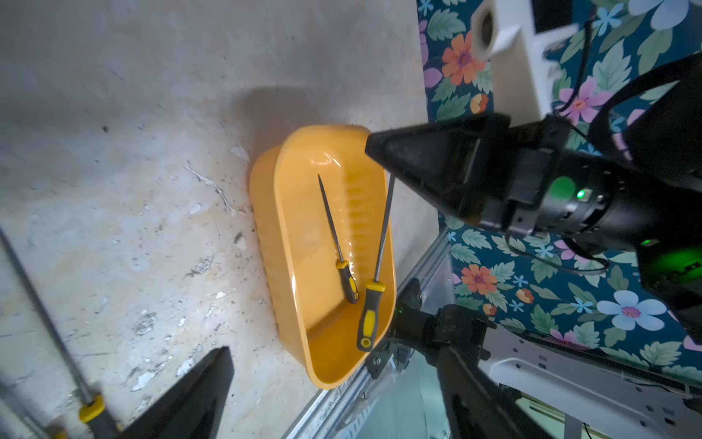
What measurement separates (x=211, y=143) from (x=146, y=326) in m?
0.146

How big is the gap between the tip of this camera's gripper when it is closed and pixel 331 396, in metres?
0.312

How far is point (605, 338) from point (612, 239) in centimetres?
63.4

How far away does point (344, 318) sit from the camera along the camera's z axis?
34.0cm

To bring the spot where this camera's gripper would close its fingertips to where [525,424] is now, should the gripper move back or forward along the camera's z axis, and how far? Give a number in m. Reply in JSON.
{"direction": "back", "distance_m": 0.036}

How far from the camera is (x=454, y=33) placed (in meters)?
0.495

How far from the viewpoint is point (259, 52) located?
9.68 inches

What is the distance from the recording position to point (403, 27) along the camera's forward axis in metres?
0.453

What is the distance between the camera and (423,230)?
0.558 meters

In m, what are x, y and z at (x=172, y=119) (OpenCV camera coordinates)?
(-0.133, -0.075, 0.194)

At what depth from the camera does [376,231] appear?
1.066ft

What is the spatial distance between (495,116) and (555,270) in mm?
601

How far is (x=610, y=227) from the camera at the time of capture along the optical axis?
0.141m

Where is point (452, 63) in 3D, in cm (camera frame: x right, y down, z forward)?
(23.7, -31.0, 51.8)

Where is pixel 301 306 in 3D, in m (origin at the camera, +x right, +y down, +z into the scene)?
(-0.048, 0.097, 0.296)

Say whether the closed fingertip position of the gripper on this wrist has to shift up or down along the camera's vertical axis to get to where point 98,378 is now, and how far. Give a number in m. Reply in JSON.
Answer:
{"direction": "down", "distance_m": 0.052}

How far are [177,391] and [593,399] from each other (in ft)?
1.280

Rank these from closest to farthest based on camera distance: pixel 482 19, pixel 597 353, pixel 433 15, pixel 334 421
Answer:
pixel 482 19 < pixel 334 421 < pixel 433 15 < pixel 597 353

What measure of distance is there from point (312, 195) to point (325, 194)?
0.81 inches

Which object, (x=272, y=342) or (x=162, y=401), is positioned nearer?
(x=162, y=401)

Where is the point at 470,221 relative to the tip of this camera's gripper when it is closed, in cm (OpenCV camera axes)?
(7.3, -5.0, 4.3)

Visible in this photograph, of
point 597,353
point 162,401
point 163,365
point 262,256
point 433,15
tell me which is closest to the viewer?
point 162,401

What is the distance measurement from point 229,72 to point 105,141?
0.368ft

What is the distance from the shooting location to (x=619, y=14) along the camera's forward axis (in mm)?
378

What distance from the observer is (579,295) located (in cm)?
54.3

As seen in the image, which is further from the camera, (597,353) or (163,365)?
(597,353)

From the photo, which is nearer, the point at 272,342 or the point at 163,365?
the point at 163,365
